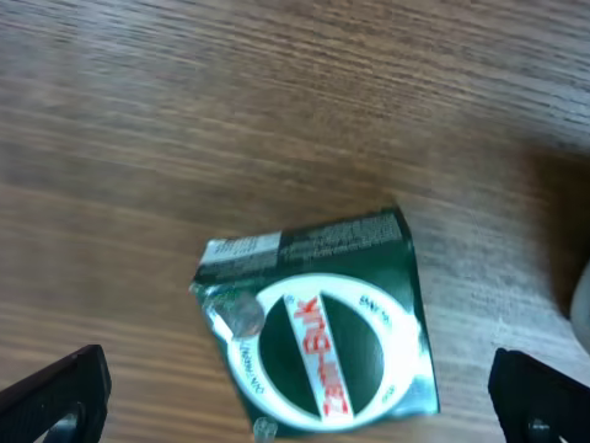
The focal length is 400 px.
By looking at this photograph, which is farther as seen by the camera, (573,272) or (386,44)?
(573,272)

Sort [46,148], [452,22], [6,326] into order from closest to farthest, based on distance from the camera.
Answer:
[452,22], [46,148], [6,326]

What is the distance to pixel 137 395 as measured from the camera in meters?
0.164

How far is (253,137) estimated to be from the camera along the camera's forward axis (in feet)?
0.384

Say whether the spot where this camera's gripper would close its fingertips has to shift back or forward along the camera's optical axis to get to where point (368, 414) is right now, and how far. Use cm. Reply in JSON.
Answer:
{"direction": "forward", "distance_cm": 2.7}

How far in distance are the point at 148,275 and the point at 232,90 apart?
7.0 centimetres

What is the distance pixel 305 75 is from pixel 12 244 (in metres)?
0.114

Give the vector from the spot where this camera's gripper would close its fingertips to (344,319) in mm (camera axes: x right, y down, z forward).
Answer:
(10, -8, 14)

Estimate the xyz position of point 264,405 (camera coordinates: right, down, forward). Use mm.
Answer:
(-9, 57, 124)

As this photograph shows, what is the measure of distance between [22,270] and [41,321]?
0.022 metres

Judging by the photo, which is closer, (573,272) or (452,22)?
(452,22)

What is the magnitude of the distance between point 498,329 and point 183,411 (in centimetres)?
12.8

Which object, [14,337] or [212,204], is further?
[14,337]

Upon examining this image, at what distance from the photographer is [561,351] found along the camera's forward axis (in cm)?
14.0

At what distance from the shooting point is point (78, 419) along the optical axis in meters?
0.083

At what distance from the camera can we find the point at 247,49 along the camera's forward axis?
0.107 meters

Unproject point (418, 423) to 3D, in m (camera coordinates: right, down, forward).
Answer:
(0.051, 0.082, 0.160)

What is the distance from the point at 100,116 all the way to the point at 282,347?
8.6 centimetres

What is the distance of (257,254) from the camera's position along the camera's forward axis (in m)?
0.119

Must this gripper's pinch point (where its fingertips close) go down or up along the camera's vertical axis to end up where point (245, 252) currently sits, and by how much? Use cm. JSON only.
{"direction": "up", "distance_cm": 2.5}

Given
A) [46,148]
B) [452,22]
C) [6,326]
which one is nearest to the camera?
[452,22]

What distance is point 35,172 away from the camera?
0.127 m

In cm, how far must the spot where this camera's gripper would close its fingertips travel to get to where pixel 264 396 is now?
3.6

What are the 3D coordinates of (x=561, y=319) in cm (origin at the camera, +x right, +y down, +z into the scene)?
(9.3, 3.4, 13.5)

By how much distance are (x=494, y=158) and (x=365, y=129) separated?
39 millimetres

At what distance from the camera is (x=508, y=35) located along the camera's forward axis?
0.101m

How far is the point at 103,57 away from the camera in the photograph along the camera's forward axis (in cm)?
11.1
